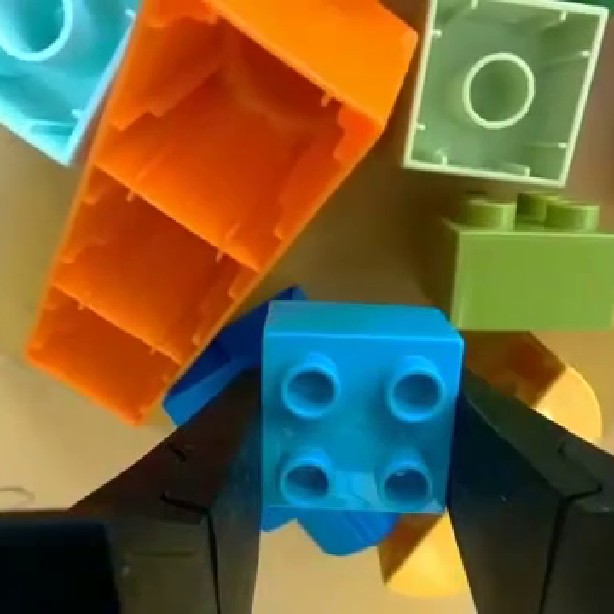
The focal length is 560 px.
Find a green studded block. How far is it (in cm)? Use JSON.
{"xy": [522, 263], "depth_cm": 10.5}
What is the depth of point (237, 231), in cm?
8.9
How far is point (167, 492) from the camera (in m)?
0.061
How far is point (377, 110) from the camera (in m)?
0.074
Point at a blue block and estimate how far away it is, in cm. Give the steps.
Pixel: (364, 360)
Endpoints: (356, 509), (364, 306)
Apparent size = √((364 − 356)² + (509 − 306)²) = 203 px
Physical size ≈ 3.4 cm
Distance = focal length × physical size / apparent size = 560 × 3.4 / 203 = 9.4 cm
